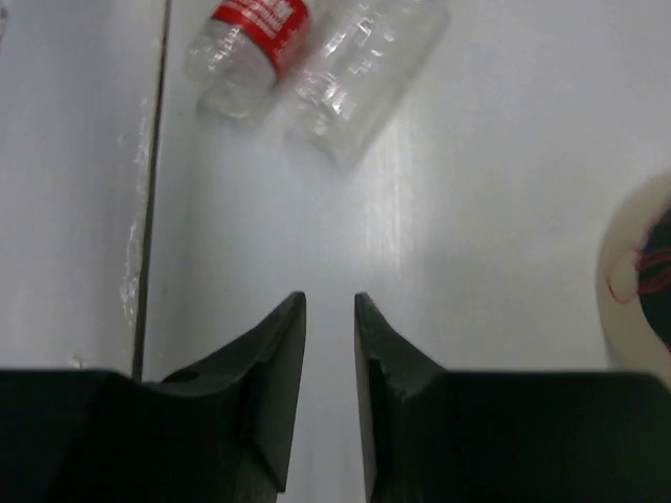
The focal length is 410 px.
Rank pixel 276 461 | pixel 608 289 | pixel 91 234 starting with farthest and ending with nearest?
1. pixel 91 234
2. pixel 608 289
3. pixel 276 461

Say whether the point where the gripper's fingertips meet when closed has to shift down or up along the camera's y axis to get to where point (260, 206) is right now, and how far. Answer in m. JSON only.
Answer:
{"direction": "up", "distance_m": 0.051}

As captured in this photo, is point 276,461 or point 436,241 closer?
point 276,461

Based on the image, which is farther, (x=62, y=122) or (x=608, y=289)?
(x=62, y=122)

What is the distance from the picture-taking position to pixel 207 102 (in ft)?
1.113

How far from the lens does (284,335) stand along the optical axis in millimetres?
105

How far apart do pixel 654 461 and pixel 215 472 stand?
55mm

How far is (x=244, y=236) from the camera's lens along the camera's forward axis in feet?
1.031

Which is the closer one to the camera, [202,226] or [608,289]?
[608,289]

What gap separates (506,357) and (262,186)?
221mm

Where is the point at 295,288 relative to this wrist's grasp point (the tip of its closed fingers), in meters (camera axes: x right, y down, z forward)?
(-0.031, 0.010, 0.155)

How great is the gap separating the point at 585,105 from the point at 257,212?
0.274 m

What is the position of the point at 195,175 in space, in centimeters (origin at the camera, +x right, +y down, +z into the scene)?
(-11.9, -5.8, 32.7)

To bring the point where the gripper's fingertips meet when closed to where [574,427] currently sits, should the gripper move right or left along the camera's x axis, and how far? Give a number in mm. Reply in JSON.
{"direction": "right", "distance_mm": 23}

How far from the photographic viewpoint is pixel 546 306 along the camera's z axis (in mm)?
293

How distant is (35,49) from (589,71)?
0.474 m

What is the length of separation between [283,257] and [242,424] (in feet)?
0.809

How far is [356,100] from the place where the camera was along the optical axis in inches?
13.19

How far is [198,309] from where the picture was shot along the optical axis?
30.4cm

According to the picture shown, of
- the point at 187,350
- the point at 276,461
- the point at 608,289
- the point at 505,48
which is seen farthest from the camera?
the point at 505,48

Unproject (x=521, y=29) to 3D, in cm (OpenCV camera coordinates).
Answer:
(14.9, -18.4, 34.2)

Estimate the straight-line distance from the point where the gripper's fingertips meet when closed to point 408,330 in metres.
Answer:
0.159

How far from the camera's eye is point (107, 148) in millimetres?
334

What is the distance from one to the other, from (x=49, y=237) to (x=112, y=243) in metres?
0.053

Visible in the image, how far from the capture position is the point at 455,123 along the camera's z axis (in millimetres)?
327

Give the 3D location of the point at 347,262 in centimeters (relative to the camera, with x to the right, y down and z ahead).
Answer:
(0.2, 1.0, 30.6)

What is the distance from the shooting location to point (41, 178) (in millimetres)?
331
